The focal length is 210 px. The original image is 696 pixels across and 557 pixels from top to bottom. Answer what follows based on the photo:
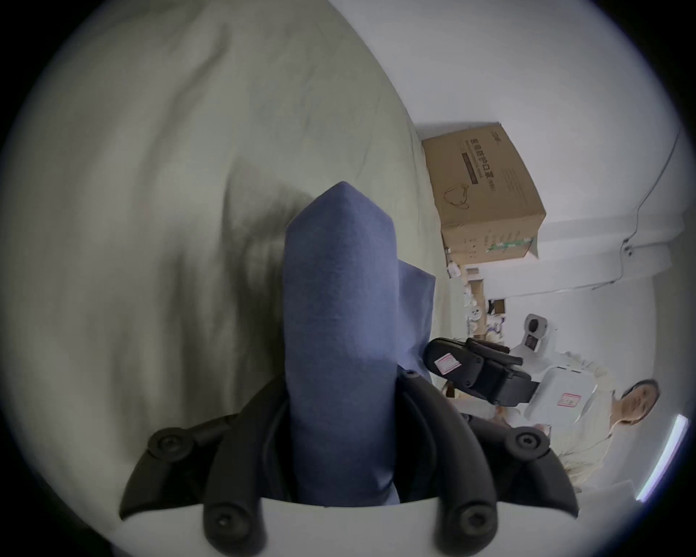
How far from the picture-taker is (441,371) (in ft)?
0.587

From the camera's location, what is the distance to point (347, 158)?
170 mm

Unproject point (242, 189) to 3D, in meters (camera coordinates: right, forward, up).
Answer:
(-0.051, 0.085, 0.043)

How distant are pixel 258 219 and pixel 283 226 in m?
0.016

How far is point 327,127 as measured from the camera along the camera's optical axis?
14.6 centimetres

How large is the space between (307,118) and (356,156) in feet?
0.238

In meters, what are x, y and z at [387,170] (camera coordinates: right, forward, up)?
(0.057, 0.270, 0.157)

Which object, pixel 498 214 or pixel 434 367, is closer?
pixel 434 367

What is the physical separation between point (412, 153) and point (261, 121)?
0.550 metres

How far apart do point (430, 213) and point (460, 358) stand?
1.728ft

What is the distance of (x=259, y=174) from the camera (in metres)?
0.093

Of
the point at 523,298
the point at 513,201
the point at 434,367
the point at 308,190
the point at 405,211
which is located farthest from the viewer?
the point at 523,298

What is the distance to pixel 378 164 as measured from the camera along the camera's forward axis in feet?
0.780

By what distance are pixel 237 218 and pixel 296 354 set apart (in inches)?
2.58

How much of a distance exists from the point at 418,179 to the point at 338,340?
556mm

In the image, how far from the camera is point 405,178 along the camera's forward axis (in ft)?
1.197

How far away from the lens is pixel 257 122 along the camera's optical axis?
0.089 meters

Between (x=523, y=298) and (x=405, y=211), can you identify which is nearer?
(x=405, y=211)

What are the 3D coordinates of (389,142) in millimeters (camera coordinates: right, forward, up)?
(73, 310, 241)

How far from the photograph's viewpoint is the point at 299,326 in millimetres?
79

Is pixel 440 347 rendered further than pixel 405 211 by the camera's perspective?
No

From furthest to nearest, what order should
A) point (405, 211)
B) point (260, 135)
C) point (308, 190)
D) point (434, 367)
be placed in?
point (405, 211) → point (434, 367) → point (308, 190) → point (260, 135)

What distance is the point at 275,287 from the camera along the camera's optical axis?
10.2 centimetres
